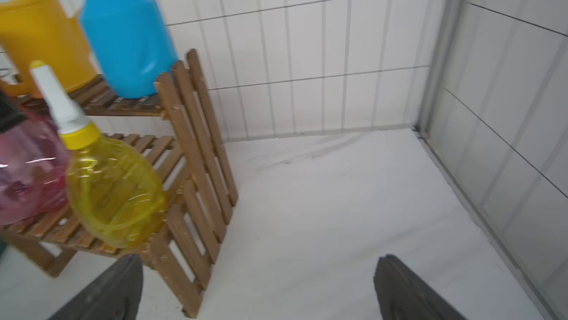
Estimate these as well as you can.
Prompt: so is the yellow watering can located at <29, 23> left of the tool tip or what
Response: Yes.

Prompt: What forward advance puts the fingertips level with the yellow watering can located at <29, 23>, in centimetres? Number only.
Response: 27.8

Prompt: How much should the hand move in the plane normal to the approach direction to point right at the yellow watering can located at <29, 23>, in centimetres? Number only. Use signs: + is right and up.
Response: [-30.6, 6.1]

